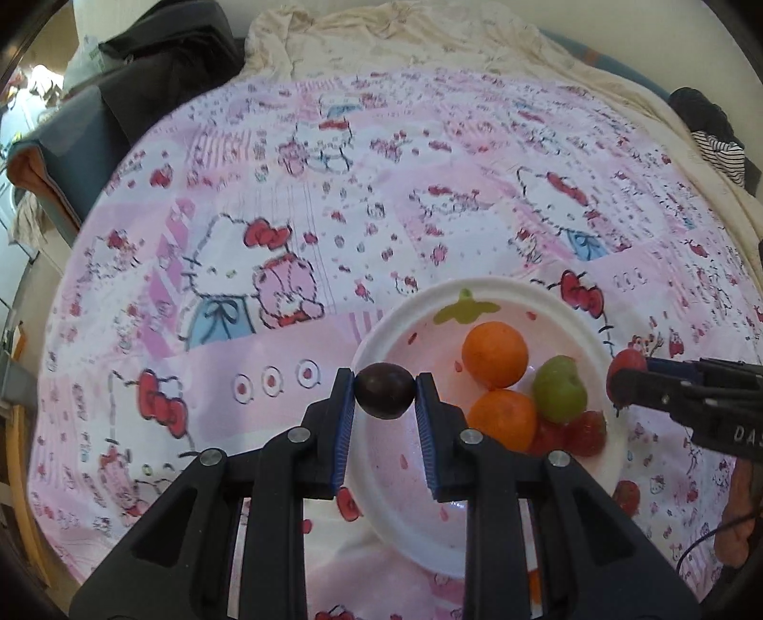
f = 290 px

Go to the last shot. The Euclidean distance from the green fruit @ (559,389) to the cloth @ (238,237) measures 10.2 inches.
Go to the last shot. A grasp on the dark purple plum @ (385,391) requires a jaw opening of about 1.0 inches.
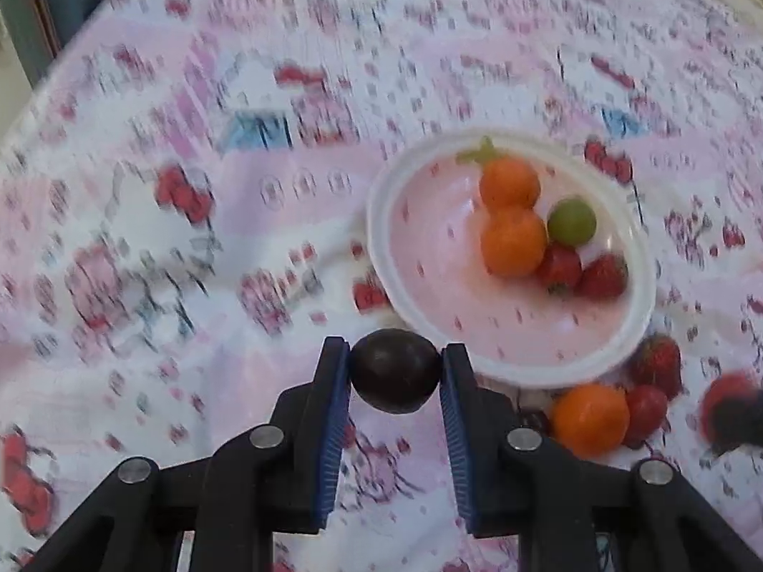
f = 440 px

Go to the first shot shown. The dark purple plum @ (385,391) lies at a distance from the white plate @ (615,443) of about 6.9 inches.
